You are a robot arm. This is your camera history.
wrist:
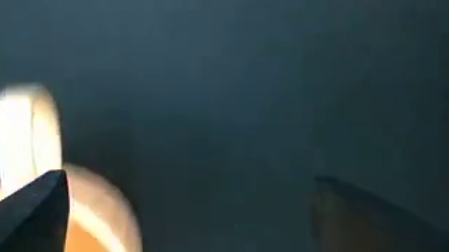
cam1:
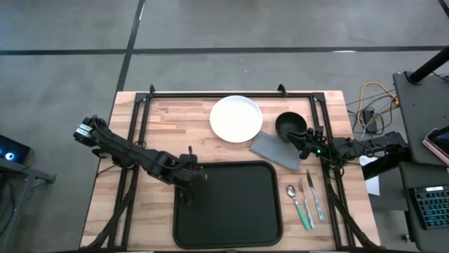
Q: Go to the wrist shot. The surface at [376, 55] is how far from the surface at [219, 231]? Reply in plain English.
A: Measured in 3D, the distance from the surface at [219, 231] to the surface at [376, 55] is 4.9 inches.
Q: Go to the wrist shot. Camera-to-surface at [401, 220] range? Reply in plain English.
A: Looking through the camera, the surface at [401, 220] is about 3.4 inches away.
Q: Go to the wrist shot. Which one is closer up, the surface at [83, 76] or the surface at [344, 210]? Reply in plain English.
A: Looking at the surface at [83, 76] and the surface at [344, 210], what sits nearer the lens is the surface at [344, 210].
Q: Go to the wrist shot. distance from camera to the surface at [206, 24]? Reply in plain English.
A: The surface at [206, 24] is at a depth of 9.6 inches.
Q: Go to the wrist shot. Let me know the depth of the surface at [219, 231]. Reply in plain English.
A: From where the picture was taken, the surface at [219, 231] is about 9.6 inches away.
